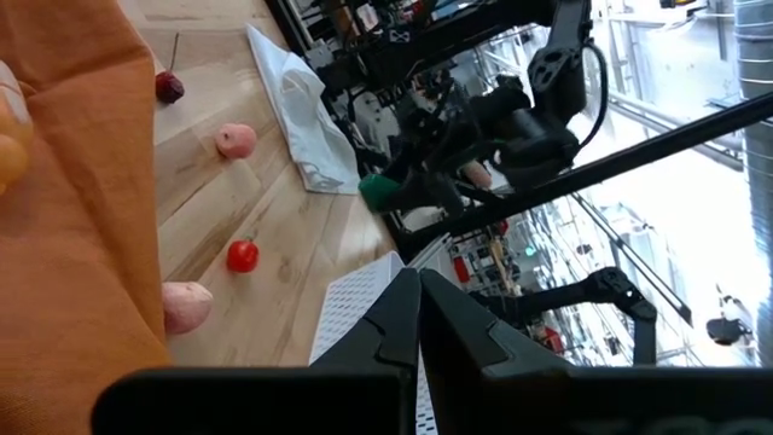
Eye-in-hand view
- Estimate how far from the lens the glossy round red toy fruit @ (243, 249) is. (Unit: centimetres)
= 30.4
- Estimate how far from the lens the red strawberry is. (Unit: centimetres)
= 29.1
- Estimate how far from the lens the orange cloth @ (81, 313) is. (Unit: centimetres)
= 15.6
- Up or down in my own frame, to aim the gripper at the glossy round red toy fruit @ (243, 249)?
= down
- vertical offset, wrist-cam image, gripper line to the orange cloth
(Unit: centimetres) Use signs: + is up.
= -3.3
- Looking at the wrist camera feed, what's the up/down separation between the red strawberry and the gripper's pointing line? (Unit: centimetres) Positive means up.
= +4.8
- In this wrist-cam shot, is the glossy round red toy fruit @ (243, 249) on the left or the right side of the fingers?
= left
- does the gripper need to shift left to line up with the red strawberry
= Yes.
